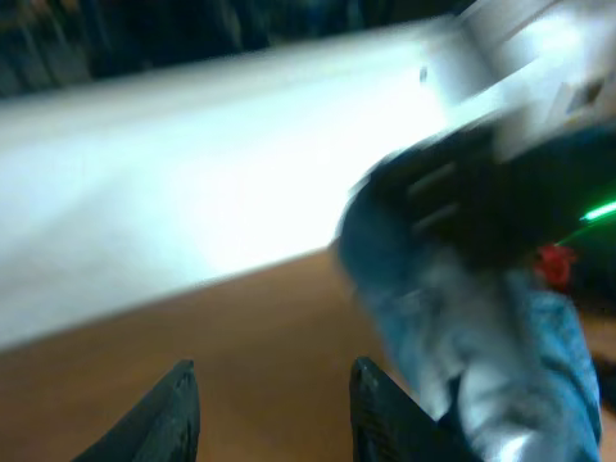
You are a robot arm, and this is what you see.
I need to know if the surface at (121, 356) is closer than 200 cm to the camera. Yep.
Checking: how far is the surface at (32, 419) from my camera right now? ~58.6 cm.
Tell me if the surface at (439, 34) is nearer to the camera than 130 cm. Yep.
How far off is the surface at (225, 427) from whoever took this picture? ~59.0 cm.
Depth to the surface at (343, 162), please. ~72.9 cm.
